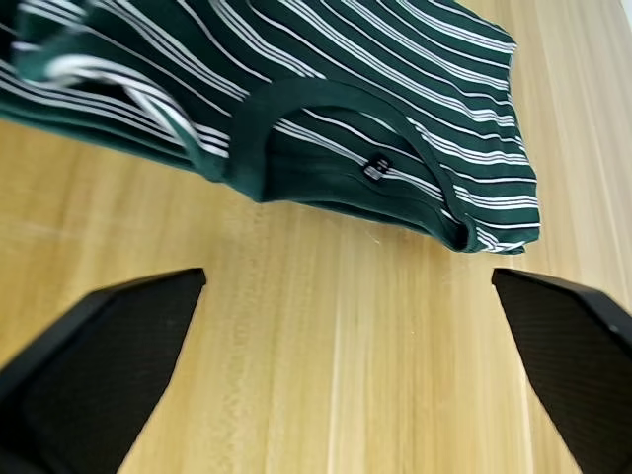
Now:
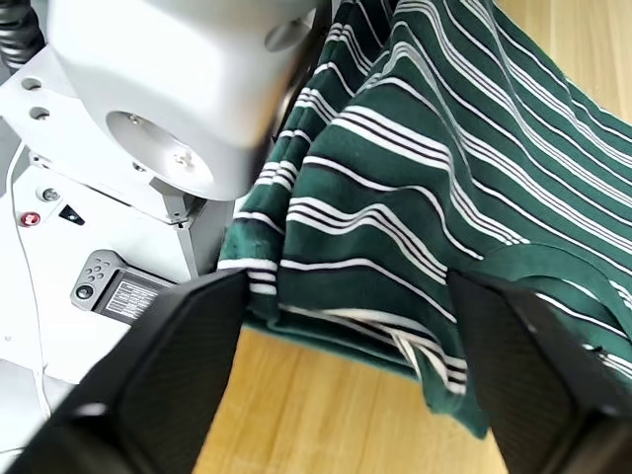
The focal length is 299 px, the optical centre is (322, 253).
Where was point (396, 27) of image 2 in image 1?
out of view
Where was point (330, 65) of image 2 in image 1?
out of view
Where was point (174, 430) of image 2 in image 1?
on the gripper
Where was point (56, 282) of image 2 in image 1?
out of view
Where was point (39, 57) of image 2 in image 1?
out of view
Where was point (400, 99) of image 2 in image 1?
out of view
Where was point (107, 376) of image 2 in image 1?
on the gripper
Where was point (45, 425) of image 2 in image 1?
on the gripper
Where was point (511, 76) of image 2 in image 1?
out of view
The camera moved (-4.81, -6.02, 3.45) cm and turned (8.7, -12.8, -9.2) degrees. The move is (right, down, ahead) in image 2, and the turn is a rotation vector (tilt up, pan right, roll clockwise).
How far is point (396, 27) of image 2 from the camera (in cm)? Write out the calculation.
In image 1: out of view, so can't triangulate
Depth ~ 14.9 cm
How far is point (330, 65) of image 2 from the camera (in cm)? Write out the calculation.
In image 1: out of view, so can't triangulate
Depth ~ 13.3 cm
